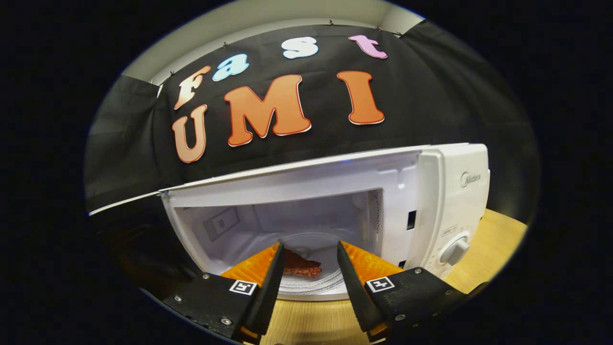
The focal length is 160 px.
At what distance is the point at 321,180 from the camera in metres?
0.124

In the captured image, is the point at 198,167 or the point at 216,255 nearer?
the point at 216,255

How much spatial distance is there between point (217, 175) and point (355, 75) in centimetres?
75.2

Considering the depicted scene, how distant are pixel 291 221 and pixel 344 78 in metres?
0.629

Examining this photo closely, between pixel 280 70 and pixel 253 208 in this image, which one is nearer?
pixel 253 208

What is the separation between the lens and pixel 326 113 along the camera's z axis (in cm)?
51.0

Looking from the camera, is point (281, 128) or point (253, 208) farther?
point (281, 128)

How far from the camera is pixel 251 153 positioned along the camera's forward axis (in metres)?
0.541

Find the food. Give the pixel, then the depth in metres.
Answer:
[300,265], 0.243 metres

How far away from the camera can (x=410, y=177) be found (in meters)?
0.110

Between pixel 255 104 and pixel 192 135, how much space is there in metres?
0.355

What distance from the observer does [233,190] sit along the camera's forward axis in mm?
134

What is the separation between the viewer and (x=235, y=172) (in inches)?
21.83

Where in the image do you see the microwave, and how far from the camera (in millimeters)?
[431,201], 92 millimeters

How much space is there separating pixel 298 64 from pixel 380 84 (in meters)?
0.361

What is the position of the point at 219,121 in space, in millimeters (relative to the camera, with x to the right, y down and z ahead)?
(-371, -260, 526)

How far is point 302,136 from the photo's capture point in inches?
20.69

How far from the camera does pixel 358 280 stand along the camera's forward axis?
0.243 ft

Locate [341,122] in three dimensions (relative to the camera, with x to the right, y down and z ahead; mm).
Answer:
(126, -220, 514)
